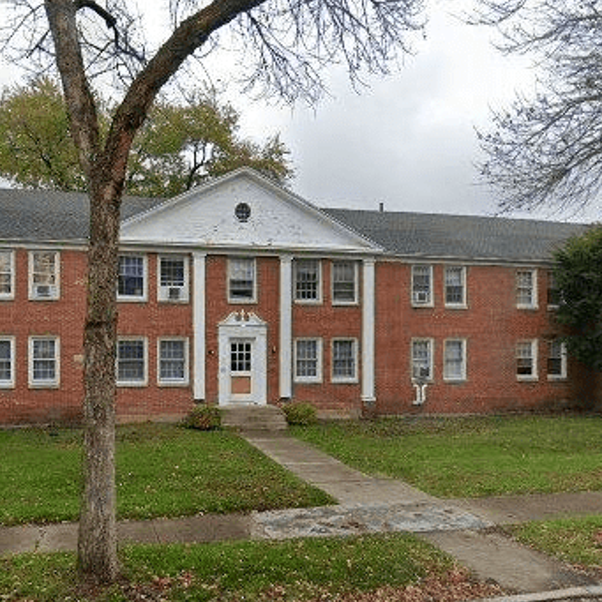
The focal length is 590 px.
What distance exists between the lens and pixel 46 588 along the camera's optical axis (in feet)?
16.9

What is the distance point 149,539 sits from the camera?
22.4 ft

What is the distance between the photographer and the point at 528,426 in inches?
780

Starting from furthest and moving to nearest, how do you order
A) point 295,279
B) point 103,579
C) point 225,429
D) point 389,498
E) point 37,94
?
point 37,94 → point 295,279 → point 225,429 → point 389,498 → point 103,579

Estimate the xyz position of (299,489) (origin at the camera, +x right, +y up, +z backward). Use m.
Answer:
(-0.06, -3.16, -9.74)

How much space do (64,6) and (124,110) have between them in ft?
4.37

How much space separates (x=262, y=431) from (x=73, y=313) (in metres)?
7.35

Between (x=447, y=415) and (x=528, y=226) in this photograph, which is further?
(x=528, y=226)

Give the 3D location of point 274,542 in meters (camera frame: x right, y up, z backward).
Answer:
(-0.33, -2.87, -6.84)

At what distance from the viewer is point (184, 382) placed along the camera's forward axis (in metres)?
19.6

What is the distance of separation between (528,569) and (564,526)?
1818mm

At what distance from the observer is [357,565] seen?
6.24 m

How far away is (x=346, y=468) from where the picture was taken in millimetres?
12112

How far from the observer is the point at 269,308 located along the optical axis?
20.8 m

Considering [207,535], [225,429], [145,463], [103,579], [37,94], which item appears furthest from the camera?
[37,94]

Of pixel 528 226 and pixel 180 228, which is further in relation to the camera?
pixel 528 226

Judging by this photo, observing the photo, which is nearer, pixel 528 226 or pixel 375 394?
pixel 375 394

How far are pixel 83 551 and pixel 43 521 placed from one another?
254 cm

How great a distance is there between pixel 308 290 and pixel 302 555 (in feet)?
50.4

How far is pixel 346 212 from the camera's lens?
26.9m

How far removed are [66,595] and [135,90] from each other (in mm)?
4807

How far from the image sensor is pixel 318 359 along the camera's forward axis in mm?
21231

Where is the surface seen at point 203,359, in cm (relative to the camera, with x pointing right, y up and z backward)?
(-336, -201, -1981)
